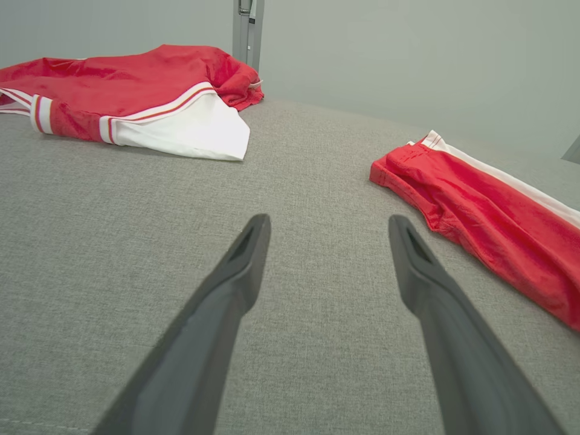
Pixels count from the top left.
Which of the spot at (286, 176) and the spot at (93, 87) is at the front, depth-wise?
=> Between the spot at (286, 176) and the spot at (93, 87), the lens is nearest to the spot at (286, 176).
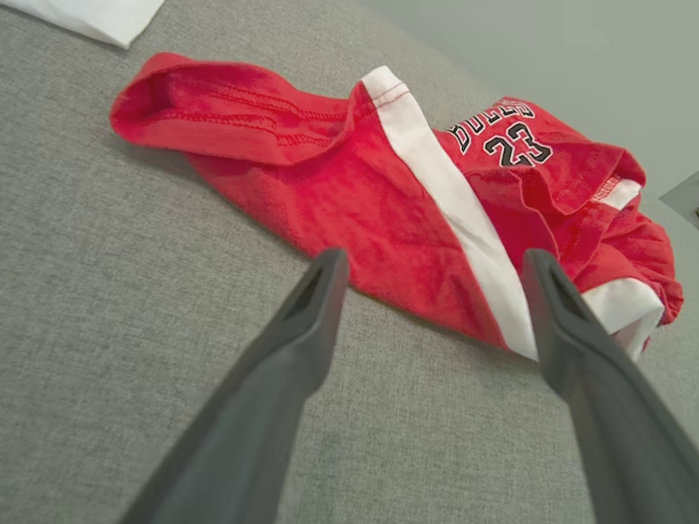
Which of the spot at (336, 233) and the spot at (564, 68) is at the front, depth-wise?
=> Between the spot at (336, 233) and the spot at (564, 68), the lens is nearest to the spot at (336, 233).
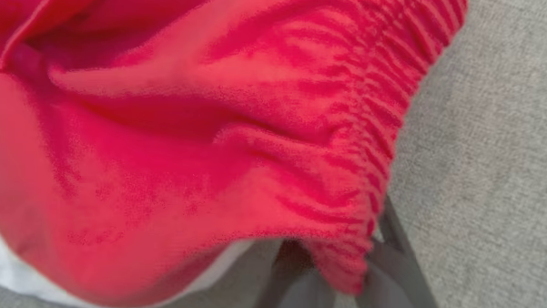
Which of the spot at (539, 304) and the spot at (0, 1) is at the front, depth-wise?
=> Between the spot at (539, 304) and the spot at (0, 1), the lens is nearest to the spot at (539, 304).
